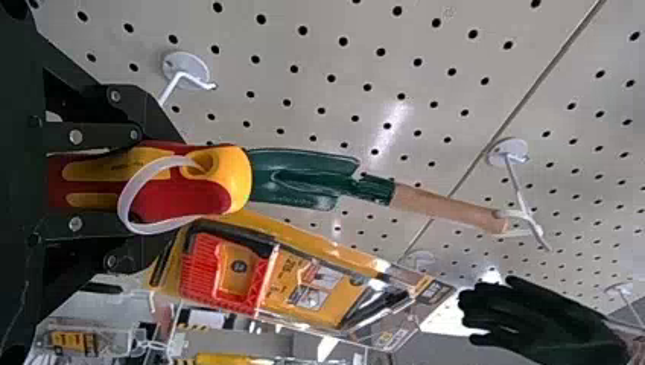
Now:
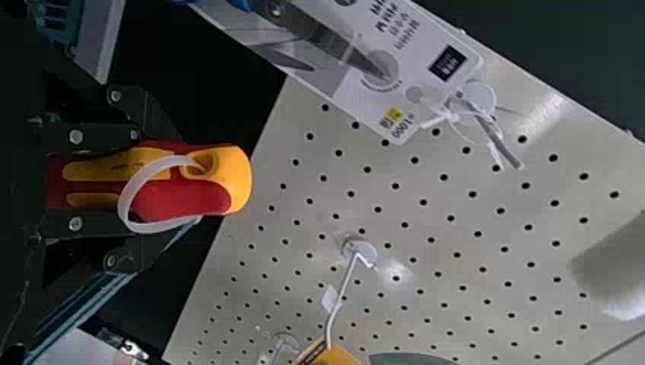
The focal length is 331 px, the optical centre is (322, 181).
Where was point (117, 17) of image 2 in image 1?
out of view
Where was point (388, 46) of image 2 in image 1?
out of view
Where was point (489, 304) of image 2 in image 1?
[370, 91]
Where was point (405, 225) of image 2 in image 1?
[221, 9]
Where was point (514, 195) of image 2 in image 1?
out of view
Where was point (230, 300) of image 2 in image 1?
hidden
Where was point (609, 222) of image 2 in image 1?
out of view
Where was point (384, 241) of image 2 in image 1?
[207, 43]
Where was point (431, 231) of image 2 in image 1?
[254, 5]
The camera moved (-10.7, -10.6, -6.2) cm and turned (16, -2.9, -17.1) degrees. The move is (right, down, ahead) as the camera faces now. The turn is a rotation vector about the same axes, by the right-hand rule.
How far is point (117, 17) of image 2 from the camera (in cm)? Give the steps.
Match in image 1: out of view, so can't triangulate
Estimated depth ≈ 26.1 cm
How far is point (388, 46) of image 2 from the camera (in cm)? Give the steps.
Match in image 1: out of view, so can't triangulate
Estimated depth ≈ 16.9 cm
